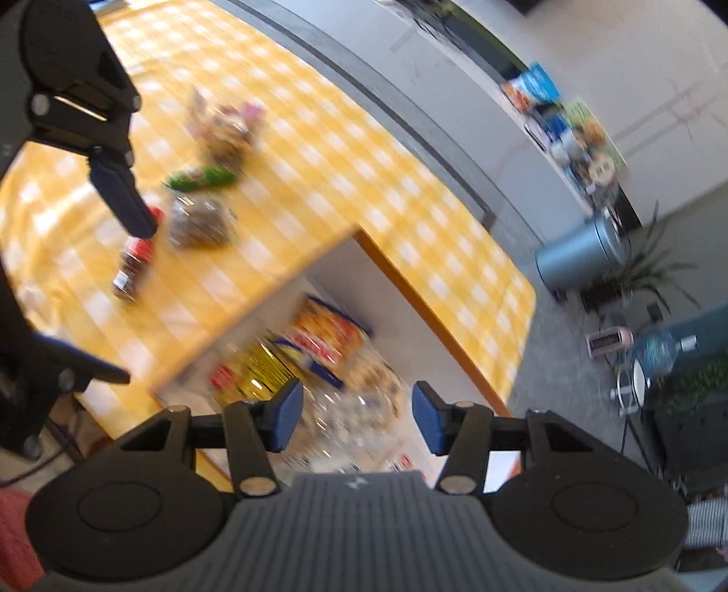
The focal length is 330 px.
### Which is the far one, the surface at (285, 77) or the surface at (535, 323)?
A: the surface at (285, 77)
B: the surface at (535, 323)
B

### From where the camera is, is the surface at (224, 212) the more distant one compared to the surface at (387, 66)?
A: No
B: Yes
A

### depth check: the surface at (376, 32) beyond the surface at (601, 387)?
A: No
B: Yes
A

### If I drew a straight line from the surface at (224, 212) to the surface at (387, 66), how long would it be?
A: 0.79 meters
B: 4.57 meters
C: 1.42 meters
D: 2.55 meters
C

